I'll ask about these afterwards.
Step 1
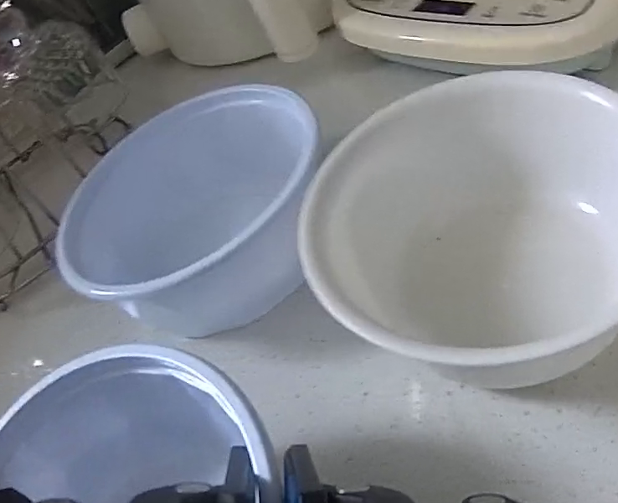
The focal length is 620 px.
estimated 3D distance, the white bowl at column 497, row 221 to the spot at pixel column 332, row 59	17.6 cm
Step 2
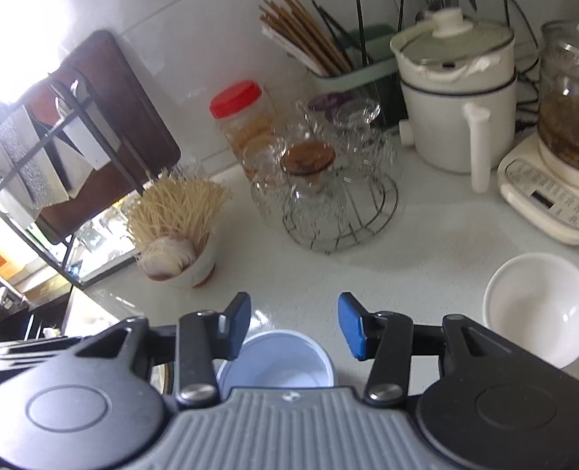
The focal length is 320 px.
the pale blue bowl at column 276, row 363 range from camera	32.9 cm
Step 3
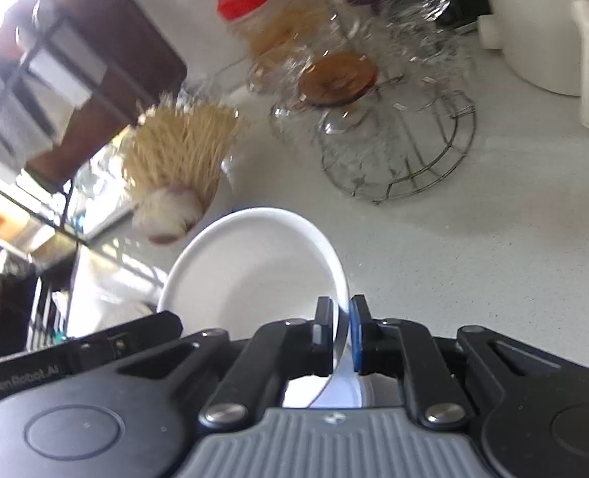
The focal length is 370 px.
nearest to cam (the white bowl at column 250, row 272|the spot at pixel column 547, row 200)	the white bowl at column 250, row 272
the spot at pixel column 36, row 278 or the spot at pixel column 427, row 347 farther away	the spot at pixel column 36, row 278
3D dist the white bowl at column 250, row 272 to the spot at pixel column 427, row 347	12.7 cm
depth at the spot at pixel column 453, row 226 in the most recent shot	29.4 cm
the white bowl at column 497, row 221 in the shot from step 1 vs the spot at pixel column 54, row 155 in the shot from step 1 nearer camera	the white bowl at column 497, row 221 in the shot from step 1
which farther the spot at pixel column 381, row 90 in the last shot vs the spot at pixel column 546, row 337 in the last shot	the spot at pixel column 381, row 90 in the last shot
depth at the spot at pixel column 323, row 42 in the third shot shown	28.7 cm
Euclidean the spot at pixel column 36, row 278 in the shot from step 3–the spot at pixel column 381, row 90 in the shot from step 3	89.3 cm
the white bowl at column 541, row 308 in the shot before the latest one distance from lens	24.4 cm
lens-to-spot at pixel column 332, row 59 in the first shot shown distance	35.4 cm
